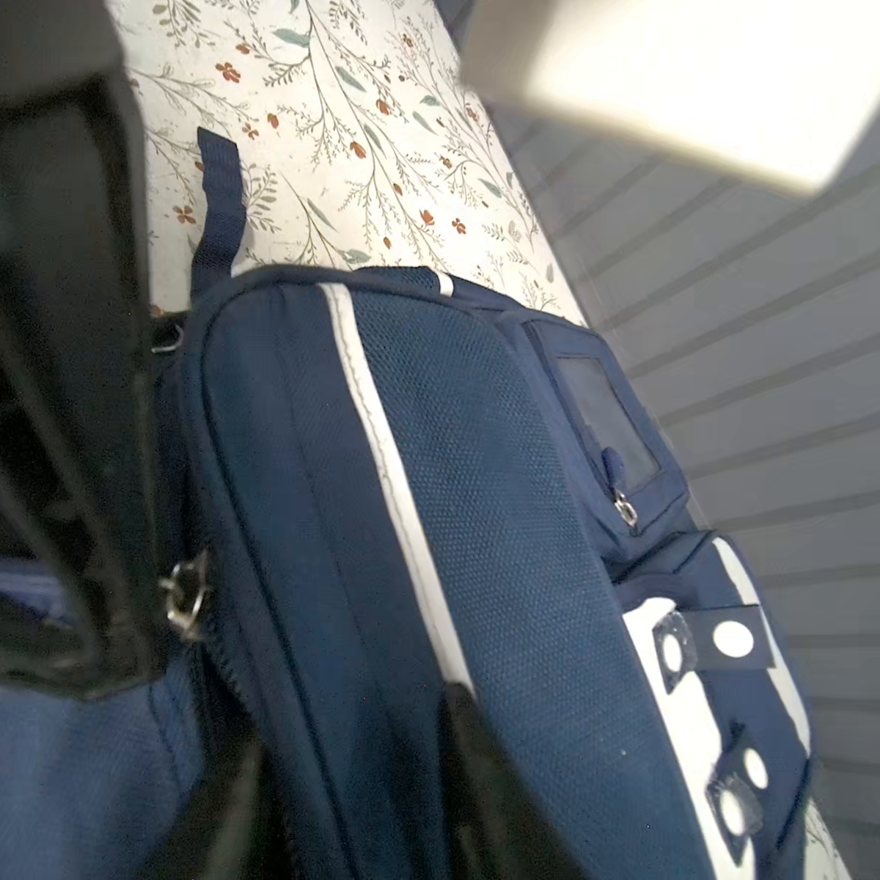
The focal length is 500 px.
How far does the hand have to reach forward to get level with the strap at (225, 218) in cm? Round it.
24
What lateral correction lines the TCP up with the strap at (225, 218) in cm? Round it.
left by 8
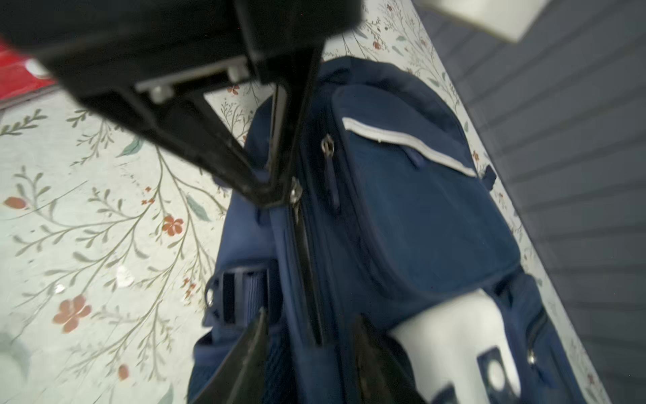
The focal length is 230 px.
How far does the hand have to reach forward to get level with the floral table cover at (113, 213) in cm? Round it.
9
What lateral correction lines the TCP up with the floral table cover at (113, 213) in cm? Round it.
left by 15
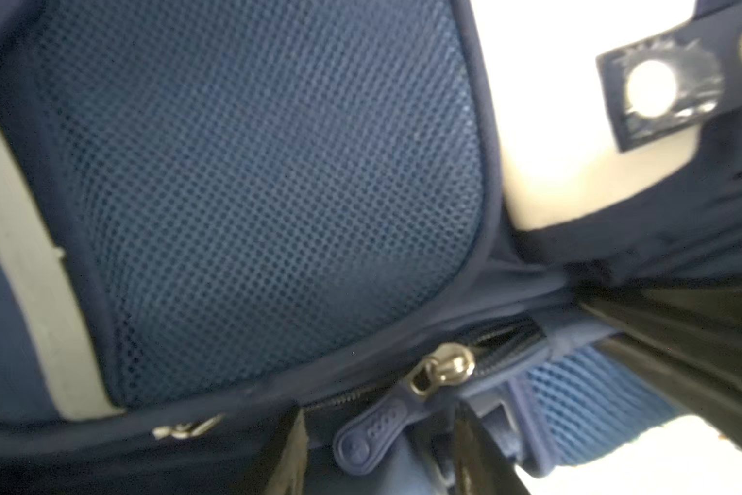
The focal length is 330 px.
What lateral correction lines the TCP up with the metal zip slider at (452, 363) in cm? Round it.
right by 2
